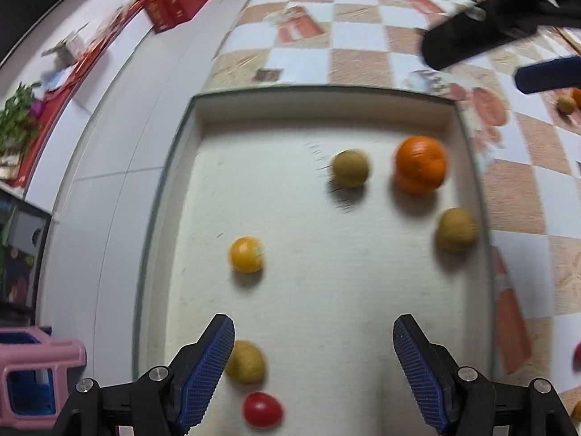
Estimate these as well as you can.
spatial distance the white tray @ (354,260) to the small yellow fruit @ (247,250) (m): 0.067
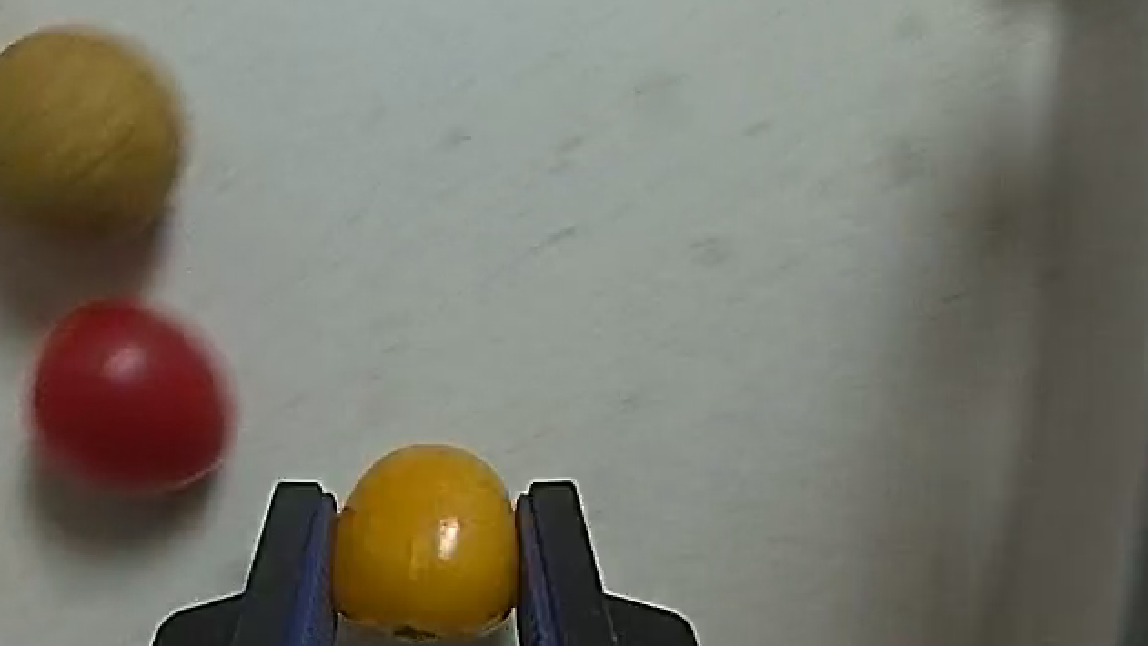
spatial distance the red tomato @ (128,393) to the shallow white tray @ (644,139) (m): 0.077
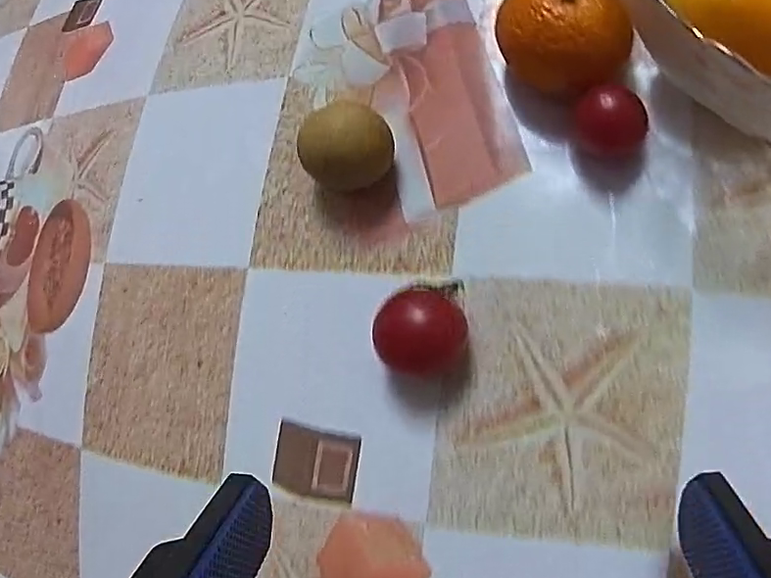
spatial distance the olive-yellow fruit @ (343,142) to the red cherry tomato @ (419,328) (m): 0.055
